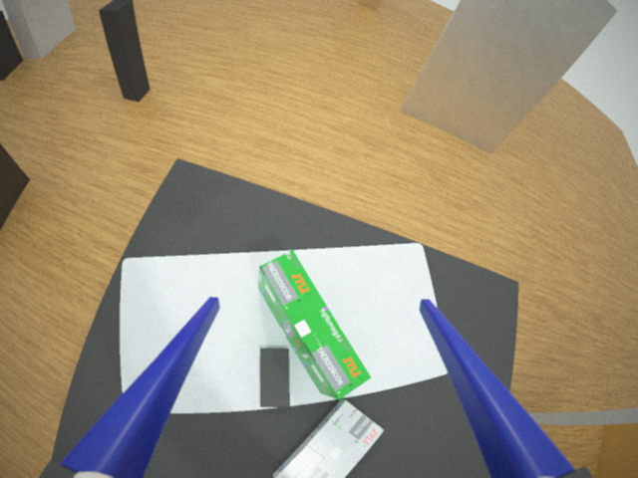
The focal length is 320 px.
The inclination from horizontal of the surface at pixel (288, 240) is 0 degrees.
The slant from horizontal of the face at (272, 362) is 0 degrees.
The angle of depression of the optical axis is 64 degrees.
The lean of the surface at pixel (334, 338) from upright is 90 degrees.
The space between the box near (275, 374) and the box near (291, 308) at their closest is 0.6 centimeters.
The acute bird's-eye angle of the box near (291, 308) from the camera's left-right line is 58 degrees.
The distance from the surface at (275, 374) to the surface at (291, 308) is 13.2 centimeters.
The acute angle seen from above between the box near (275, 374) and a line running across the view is 89 degrees.
